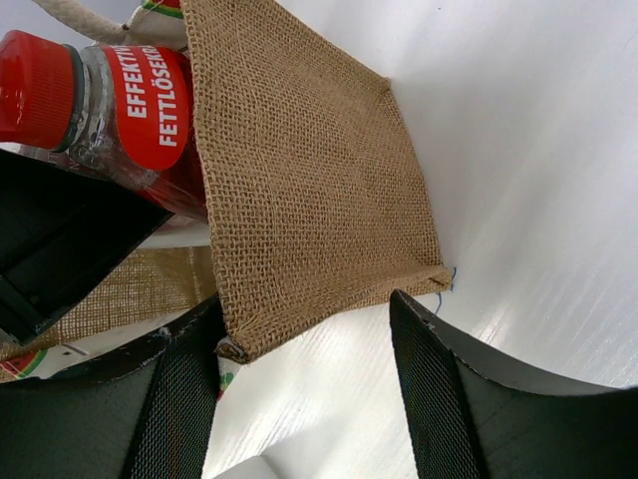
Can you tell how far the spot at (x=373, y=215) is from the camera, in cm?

18.6 centimeters.

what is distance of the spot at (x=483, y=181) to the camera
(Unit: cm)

Somewhere near 21.5 centimeters.

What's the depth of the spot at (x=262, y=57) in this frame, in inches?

It's 6.0 inches away.

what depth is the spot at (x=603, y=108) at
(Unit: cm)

It's 18.5 centimeters away.

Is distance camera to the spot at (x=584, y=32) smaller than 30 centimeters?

Yes.

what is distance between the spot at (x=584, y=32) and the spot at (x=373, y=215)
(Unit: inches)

About 5.5 inches, straight-line.

